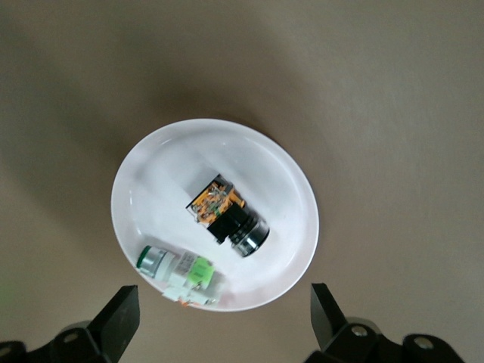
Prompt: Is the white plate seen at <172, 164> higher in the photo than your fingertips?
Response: Yes.

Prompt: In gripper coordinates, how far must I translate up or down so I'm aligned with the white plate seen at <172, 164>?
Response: It's 6.4 cm up in the gripper's frame.

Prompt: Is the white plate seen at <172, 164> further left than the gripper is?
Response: yes

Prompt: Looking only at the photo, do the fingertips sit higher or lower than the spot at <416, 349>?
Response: The fingertips are higher in the photo.

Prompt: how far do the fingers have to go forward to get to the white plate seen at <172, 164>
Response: About 10.4 cm, forward only.

